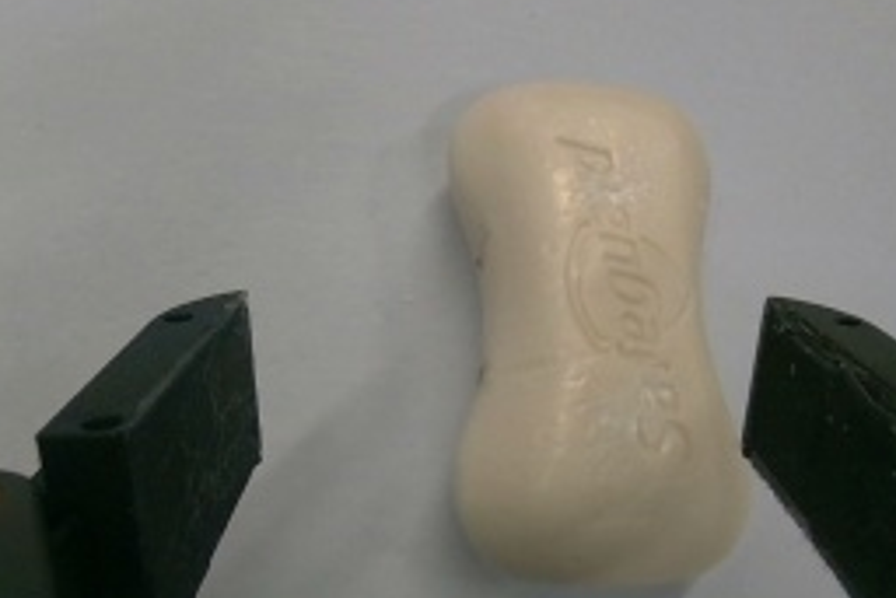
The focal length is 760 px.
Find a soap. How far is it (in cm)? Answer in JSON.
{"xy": [600, 477], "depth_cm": 11.4}
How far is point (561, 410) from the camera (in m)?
0.117
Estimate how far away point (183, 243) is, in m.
0.146
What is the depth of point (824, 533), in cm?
8.9
